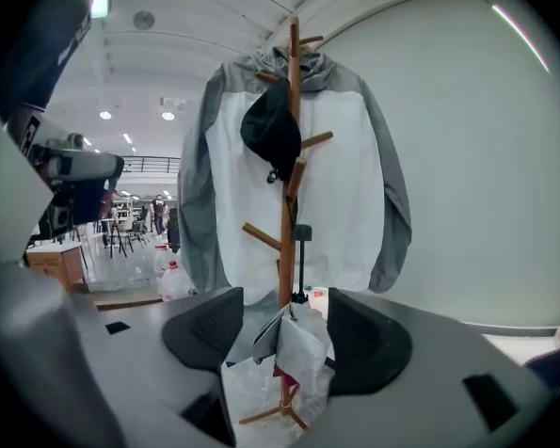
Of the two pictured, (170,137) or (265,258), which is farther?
(170,137)

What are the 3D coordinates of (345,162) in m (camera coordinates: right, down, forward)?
(0.151, -0.142, 0.293)

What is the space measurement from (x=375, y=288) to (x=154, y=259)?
1.693 meters

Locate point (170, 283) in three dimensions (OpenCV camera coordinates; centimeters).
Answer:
(-89.7, 49.6, 97.1)

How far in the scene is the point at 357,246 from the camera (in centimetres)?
31.1

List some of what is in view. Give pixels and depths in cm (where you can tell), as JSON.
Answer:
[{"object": "umbrella", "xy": [298, 354]}, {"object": "pole", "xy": [286, 232], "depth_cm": 28.8}]

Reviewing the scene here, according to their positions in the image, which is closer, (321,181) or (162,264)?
(321,181)

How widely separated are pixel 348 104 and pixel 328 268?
16.88 inches

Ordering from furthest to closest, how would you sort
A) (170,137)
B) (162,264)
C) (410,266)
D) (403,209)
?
(170,137) > (162,264) > (410,266) > (403,209)

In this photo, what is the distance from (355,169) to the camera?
293mm

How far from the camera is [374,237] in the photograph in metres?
0.297

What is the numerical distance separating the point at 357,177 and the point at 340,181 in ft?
0.141

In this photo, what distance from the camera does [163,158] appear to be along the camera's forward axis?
4.434m

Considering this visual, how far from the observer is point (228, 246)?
0.292 m

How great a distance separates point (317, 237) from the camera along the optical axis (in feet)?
1.054

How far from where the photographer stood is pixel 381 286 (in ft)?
1.100

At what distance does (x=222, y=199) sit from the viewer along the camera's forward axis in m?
0.274

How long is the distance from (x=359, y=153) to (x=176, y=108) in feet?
20.789
